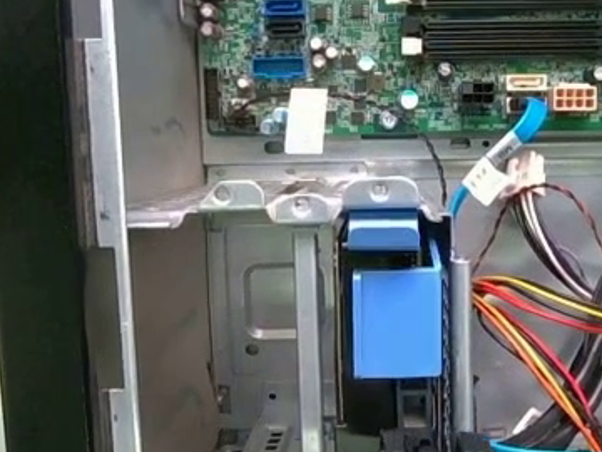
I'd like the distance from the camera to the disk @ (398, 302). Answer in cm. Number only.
15.6
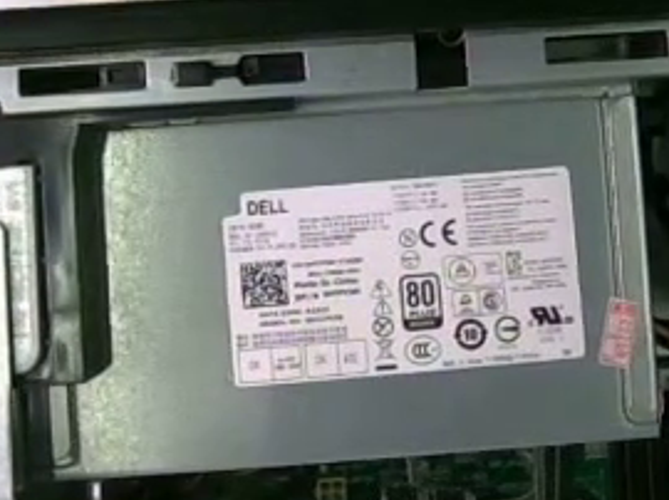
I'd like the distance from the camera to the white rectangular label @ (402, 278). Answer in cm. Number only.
21.7
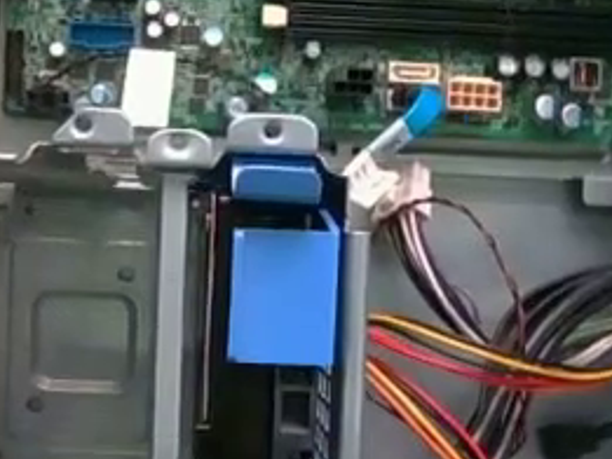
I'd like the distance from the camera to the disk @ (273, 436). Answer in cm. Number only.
18.7
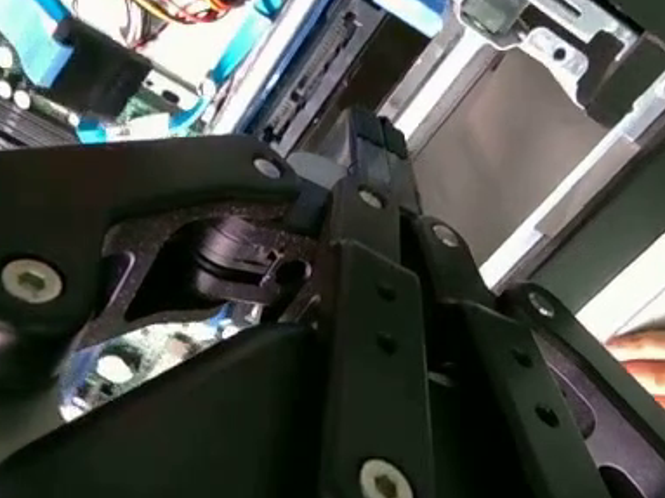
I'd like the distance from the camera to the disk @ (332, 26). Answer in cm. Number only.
16.8
